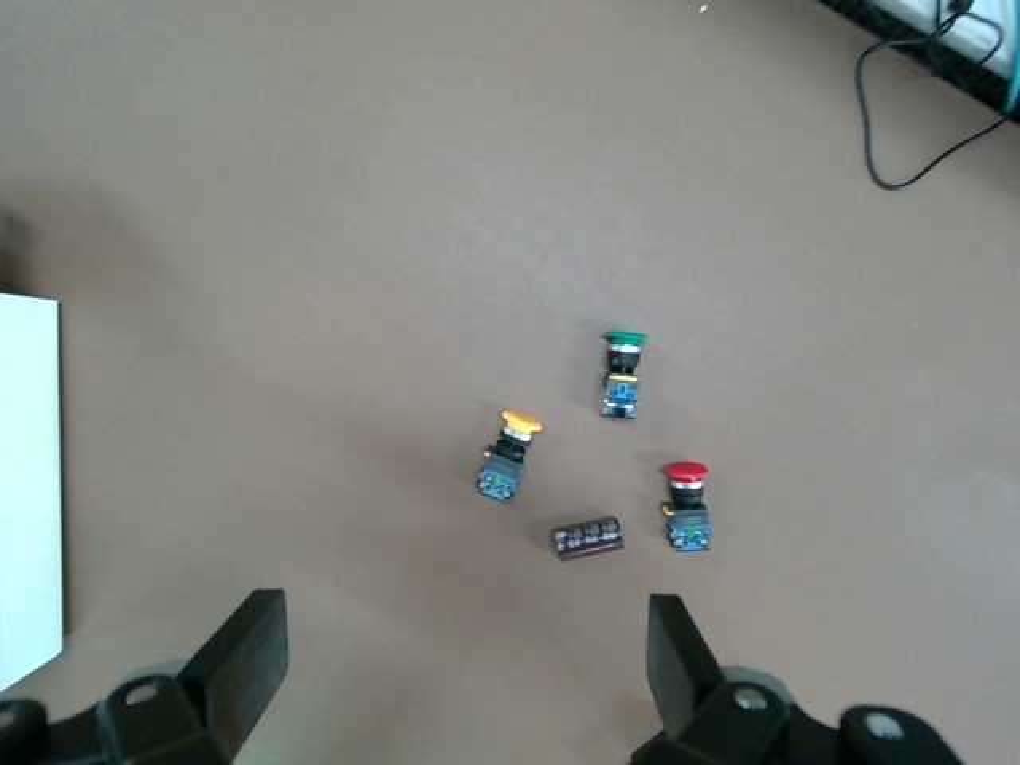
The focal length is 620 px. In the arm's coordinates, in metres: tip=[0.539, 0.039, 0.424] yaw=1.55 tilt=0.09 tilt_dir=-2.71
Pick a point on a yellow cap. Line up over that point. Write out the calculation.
Yellow cap: at (518, 421)
Where the gripper would land: (514, 433)
Error right in the image ≈ 0.004 m
Error up in the image ≈ 0.011 m
Image right, in the arm's axes = (cos(yaw), sin(yaw)) = (cos(1.55), sin(1.55)) = (0.021, 1.000)
Image up, in the arm's axes = (-sin(yaw), cos(yaw)) = (-1.000, 0.021)
Move = error right × image right + error up × image up = 0.004 × (0.021, 1.000) + 0.011 × (-1.000, 0.021) = (-0.011, 0.004) m
Goal = tip + move = (0.539, 0.039) + (-0.011, 0.004) = (0.528, 0.043) m
Distance to move = √((-0.011)² + 0.004²) = 0.012 m
Lined up to begin with (within 0.02 m)? 0.012 < 0.02, so yes
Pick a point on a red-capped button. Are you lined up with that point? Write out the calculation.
Red-capped button: at (678, 470)
Where the gripper would land: (514, 433)
Error right in the image ≈ 0.150 m
Error up in the image ≈ -0.038 m
Image right, in the arm's axes = (cos(yaw), sin(yaw)) = (cos(1.55), sin(1.55)) = (0.021, 1.000)
Image up, in the arm's axes = (-sin(yaw), cos(yaw)) = (-1.000, 0.021)
Move = error right × image right + error up × image up = 0.150 × (0.021, 1.000) + (-0.038) × (-1.000, 0.021) = (0.041, 0.149) m
Goal = tip + move = (0.539, 0.039) + (0.041, 0.149) = (0.580, 0.188) m
Distance to move = √(0.041² + 0.149²) = 0.155 m
Lined up (within 0.02 m)? 0.155 ≥ 0.02, so no
